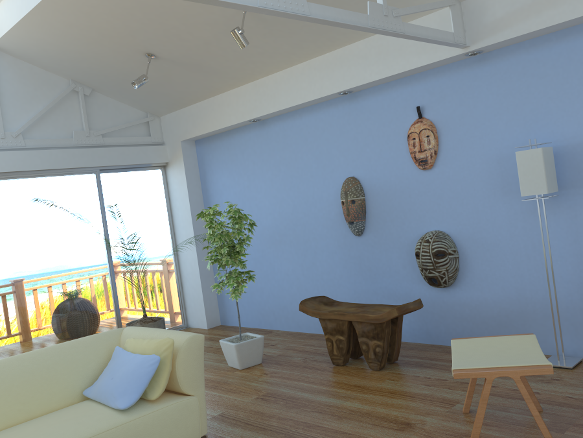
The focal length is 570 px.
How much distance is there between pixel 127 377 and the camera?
10.3ft

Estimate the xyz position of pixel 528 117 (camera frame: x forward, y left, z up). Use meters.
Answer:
(4.01, -1.65, 0.71)

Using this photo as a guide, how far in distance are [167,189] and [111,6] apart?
2.65m

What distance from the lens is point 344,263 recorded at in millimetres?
5353

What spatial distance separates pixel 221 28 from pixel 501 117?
2341 mm

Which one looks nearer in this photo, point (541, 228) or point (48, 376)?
point (48, 376)

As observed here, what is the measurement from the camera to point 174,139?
6.69m

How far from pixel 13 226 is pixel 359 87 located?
3.59 meters

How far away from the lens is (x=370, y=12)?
10.8ft

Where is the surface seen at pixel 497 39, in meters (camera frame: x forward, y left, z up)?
(3.89, -1.39, 1.21)

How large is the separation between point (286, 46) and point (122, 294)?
333 cm

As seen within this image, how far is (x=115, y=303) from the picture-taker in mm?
6283

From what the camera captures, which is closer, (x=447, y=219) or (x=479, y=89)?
(x=479, y=89)

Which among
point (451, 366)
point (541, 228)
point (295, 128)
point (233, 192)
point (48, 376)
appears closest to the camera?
point (48, 376)

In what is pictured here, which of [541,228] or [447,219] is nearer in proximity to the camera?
[541,228]

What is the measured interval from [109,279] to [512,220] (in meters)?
4.20

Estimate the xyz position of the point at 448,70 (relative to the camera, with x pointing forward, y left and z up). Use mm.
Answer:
(4389, -1197, 1131)

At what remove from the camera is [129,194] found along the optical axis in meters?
6.57

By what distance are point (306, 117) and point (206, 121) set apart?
4.31ft

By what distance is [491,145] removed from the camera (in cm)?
422

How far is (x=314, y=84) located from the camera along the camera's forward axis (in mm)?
5082

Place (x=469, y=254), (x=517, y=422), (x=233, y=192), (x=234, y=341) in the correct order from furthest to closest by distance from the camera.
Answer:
(x=233, y=192) > (x=234, y=341) > (x=469, y=254) > (x=517, y=422)

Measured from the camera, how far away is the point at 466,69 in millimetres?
4284
